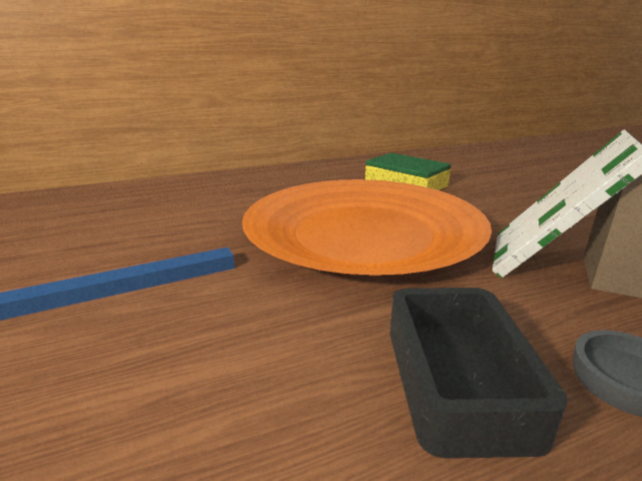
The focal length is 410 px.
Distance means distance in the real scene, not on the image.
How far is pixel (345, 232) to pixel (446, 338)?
6.3 in

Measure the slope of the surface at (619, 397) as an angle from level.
86 degrees

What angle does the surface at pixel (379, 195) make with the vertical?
70 degrees

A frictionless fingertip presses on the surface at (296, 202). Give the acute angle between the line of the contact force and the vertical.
20 degrees

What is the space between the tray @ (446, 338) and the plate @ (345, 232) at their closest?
1.1 in

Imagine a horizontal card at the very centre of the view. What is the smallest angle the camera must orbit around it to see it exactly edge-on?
25 degrees

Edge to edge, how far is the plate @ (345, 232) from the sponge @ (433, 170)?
0.8 in

